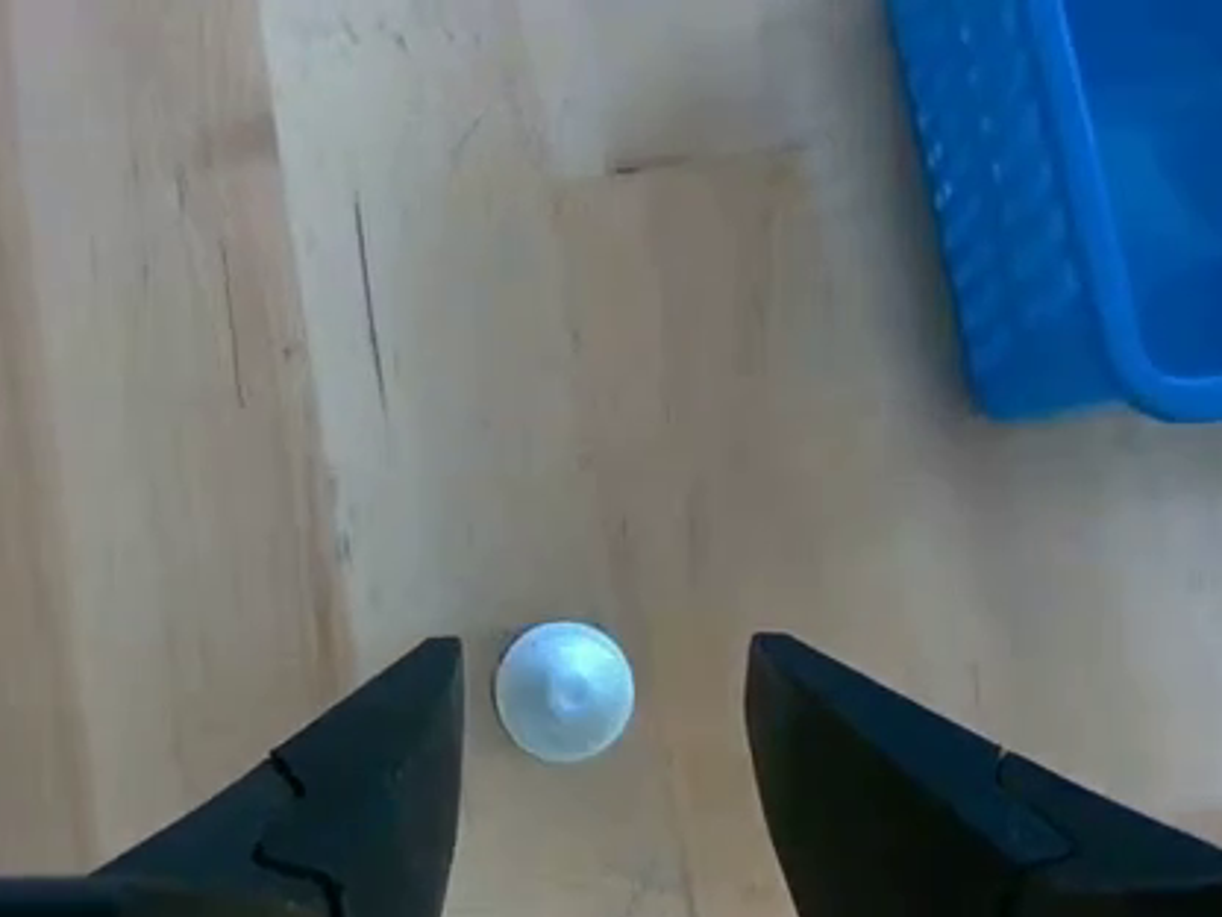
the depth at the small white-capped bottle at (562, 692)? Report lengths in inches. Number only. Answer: 4.6
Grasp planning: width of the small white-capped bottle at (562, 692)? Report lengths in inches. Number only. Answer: 0.7
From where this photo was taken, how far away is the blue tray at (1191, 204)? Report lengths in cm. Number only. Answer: 16.5
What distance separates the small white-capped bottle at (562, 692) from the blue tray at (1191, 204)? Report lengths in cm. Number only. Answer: 14.4
